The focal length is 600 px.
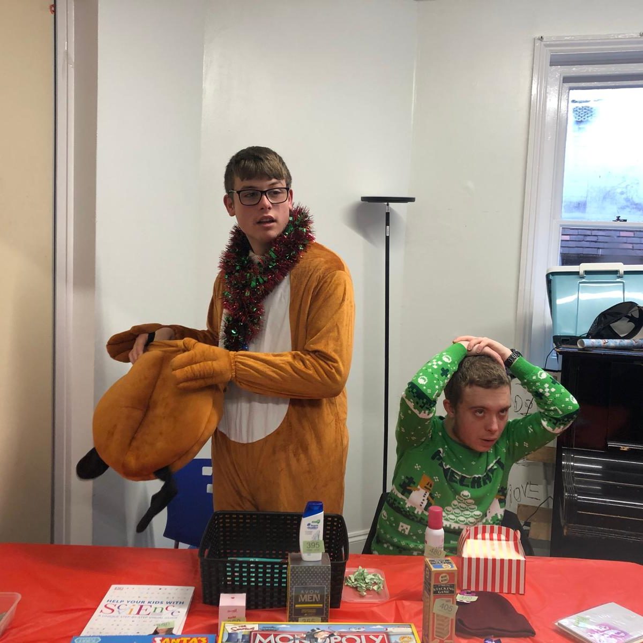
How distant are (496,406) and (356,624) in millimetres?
739

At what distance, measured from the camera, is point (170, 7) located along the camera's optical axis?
2.37 metres

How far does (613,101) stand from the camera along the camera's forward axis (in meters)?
2.82

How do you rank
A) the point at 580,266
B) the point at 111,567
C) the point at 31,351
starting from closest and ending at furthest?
the point at 111,567, the point at 31,351, the point at 580,266

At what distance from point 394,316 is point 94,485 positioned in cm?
152

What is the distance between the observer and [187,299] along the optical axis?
8.52ft

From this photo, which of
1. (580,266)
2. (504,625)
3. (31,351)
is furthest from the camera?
(580,266)

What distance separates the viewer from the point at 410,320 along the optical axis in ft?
9.52

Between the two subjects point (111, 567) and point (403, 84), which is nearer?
point (111, 567)

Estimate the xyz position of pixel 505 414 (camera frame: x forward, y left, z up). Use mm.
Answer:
(1665, -511, -259)

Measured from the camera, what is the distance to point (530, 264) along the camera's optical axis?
2740 millimetres

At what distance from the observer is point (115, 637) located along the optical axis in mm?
1073

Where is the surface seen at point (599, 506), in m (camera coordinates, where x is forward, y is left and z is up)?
(1.95, -0.91, -0.60)

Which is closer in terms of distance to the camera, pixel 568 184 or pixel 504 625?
pixel 504 625

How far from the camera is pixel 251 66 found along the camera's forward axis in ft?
8.67

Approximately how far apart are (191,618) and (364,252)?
76.9 inches

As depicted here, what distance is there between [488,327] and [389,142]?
0.99m

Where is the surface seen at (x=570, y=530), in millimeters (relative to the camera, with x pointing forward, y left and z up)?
(1965, -819, -687)

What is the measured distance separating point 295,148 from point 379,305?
0.83 m

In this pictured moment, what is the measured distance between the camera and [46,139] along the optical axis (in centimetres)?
204

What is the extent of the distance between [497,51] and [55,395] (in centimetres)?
238

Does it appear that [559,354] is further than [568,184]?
No

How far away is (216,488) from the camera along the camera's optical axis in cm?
166
